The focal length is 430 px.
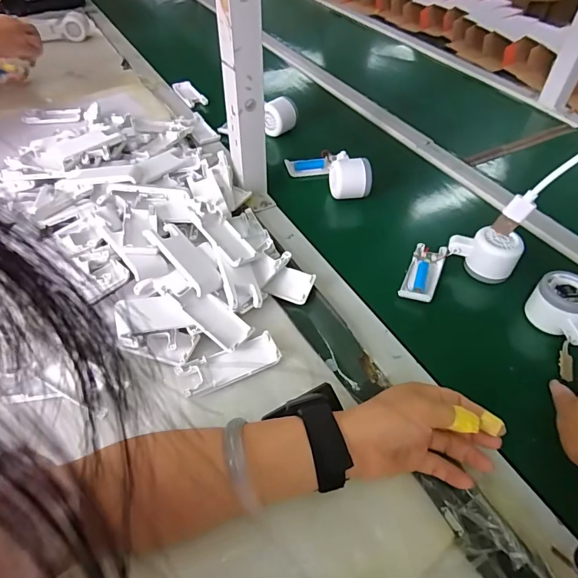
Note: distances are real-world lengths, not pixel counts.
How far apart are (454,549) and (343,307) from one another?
26.3 cm

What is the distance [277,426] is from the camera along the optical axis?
0.339 meters

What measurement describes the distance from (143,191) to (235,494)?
1.321 feet

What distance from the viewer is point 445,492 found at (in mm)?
372

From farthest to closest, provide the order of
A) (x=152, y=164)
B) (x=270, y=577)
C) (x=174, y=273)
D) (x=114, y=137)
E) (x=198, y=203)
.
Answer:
(x=114, y=137) > (x=152, y=164) > (x=198, y=203) > (x=174, y=273) > (x=270, y=577)

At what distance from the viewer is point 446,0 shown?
126.1 cm

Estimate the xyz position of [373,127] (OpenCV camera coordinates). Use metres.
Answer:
(0.163, -0.313, 0.825)

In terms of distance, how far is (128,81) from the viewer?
3.024 ft

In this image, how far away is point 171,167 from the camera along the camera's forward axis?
62.8 cm

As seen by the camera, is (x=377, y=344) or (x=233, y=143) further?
(x=233, y=143)

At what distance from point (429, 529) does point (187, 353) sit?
0.275 m

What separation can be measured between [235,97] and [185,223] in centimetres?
17.4

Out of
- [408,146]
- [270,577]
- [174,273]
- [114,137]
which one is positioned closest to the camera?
[270,577]

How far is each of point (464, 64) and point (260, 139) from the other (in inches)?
28.75

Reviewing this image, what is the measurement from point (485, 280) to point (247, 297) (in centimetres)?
31.2

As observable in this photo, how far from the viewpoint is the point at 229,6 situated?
0.467 m

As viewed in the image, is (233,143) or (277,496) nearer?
(277,496)

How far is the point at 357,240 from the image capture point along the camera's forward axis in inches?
26.98

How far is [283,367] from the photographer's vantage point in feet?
1.483

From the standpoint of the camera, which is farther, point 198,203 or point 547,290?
point 198,203

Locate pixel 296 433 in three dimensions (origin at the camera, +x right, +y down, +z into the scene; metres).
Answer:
(0.006, 0.113, 0.333)

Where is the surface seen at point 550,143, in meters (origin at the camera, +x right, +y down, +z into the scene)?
(0.493, -0.274, 0.802)

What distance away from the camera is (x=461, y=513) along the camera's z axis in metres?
0.362
